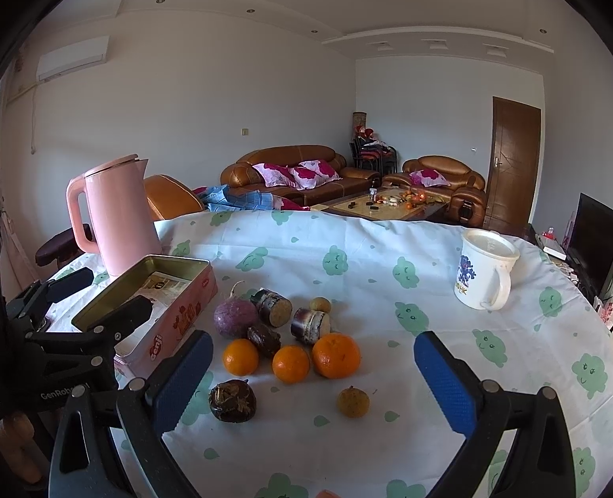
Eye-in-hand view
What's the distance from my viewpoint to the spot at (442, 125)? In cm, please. approximately 321.2 centimeters
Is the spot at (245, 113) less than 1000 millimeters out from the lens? nope
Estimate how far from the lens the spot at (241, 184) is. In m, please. approximately 2.480 meters
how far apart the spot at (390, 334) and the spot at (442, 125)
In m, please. approximately 4.254 meters
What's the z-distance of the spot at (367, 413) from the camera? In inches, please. approximately 6.9 inches
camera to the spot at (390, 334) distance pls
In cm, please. approximately 26.2 centimeters
